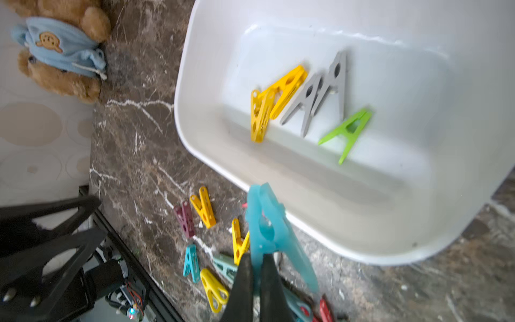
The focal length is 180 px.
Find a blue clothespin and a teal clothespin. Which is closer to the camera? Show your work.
Blue clothespin: pixel (192, 267), depth ≈ 29.0 cm
Teal clothespin: pixel (226, 266), depth ≈ 24.9 cm
Comparison: 24.9 < 29.0
Answer: teal clothespin
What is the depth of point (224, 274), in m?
0.252
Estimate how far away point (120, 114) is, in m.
0.397
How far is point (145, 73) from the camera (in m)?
0.336
